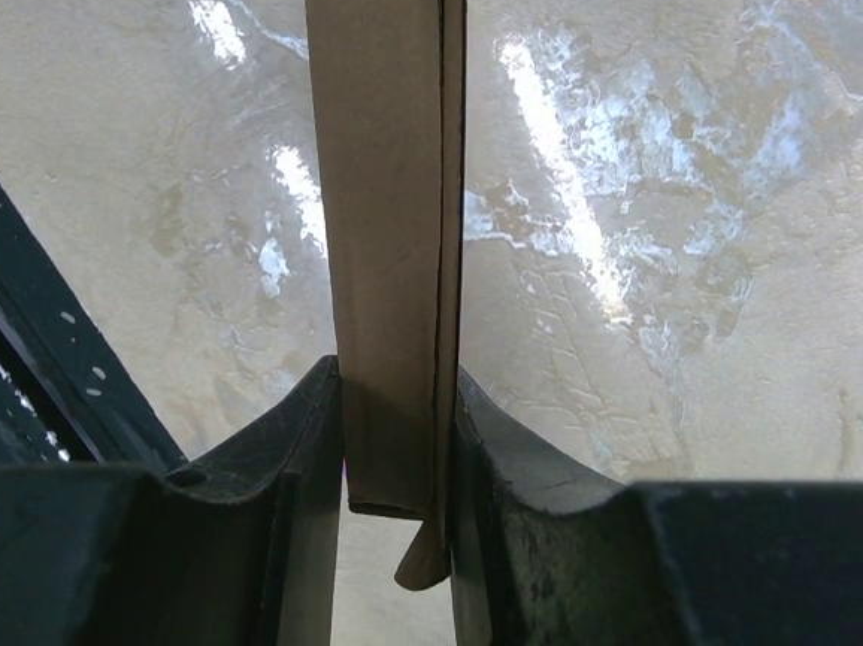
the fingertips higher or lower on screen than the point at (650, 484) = higher
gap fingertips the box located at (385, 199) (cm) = 5.3
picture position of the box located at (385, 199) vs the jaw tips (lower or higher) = higher
